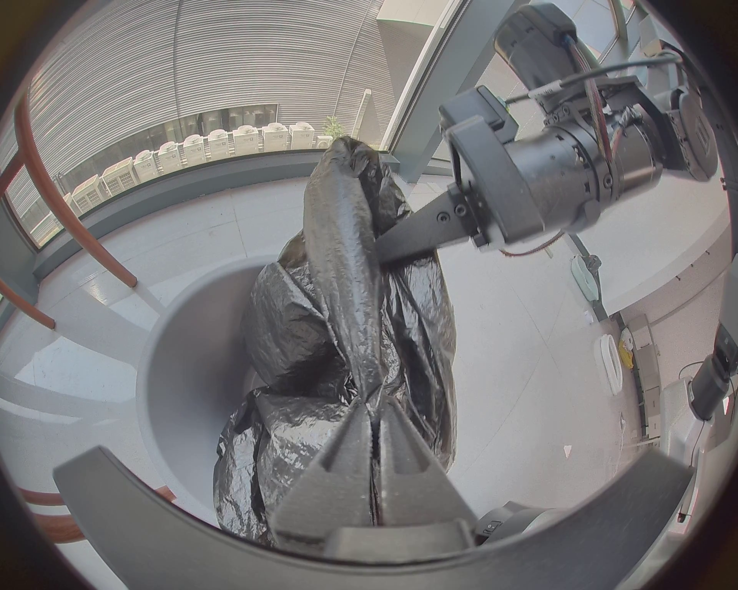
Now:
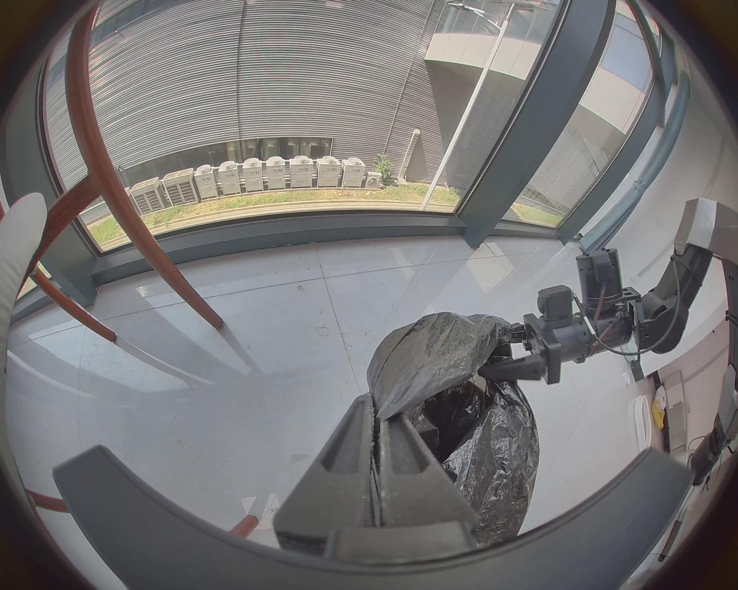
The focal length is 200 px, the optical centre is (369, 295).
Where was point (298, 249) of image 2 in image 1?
[212, 198]
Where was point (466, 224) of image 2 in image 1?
[400, 160]
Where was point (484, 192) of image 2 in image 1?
[415, 124]
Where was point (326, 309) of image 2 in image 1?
[236, 250]
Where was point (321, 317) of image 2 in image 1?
[231, 258]
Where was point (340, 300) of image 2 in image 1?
[252, 239]
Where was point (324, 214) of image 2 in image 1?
[239, 160]
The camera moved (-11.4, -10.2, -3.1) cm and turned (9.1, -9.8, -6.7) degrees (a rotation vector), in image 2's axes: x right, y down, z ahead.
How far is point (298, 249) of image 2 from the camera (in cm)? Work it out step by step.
Match in image 1: (212, 198)
Lens distortion: too large to triangulate
Depth: about 57.8 cm
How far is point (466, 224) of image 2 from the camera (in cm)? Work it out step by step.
Match in image 1: (400, 160)
Lens distortion: too large to triangulate
Depth: about 80.9 cm
